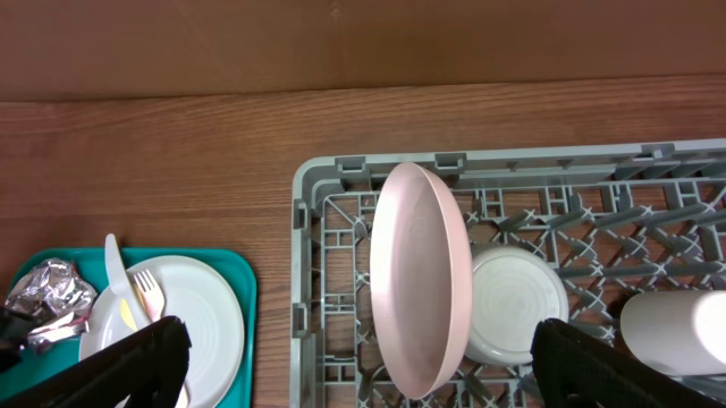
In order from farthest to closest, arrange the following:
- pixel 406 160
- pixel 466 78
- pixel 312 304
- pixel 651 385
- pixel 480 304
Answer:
pixel 466 78 > pixel 312 304 > pixel 406 160 > pixel 480 304 > pixel 651 385

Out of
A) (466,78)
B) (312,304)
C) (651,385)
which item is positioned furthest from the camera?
(466,78)

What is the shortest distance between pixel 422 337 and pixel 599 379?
0.24 meters

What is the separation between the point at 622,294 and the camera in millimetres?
391

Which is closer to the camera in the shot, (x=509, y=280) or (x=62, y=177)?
(x=509, y=280)

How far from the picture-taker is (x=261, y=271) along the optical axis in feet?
1.42

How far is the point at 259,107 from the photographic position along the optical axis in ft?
1.61

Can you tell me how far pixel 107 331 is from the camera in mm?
418

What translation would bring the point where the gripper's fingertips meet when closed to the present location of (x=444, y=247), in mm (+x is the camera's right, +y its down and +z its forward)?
(56, -5, 148)

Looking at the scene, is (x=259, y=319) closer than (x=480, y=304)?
No

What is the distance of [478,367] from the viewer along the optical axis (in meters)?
0.38

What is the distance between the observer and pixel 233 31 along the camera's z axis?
384mm

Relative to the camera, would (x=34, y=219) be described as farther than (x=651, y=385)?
Yes

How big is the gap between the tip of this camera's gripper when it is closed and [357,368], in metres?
0.32

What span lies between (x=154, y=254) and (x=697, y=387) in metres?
0.60

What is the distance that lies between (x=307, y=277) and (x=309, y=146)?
18.9 cm

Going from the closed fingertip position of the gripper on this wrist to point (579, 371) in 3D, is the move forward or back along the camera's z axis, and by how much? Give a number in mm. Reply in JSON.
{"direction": "back", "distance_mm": 19}

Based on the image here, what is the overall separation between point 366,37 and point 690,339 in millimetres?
393

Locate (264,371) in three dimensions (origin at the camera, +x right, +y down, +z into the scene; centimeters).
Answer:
(-10.5, 18.6, 40.4)

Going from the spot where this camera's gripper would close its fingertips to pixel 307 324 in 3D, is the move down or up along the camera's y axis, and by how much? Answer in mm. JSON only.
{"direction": "down", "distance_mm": 76}

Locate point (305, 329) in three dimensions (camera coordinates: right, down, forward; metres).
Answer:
(-0.048, 0.113, 0.328)

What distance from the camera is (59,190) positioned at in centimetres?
48.3

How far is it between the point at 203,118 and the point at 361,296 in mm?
314

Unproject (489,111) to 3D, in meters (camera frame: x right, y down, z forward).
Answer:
(0.164, -0.115, 0.463)

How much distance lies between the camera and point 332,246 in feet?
1.41

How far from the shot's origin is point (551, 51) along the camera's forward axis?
412 mm

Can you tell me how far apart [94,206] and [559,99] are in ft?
2.00
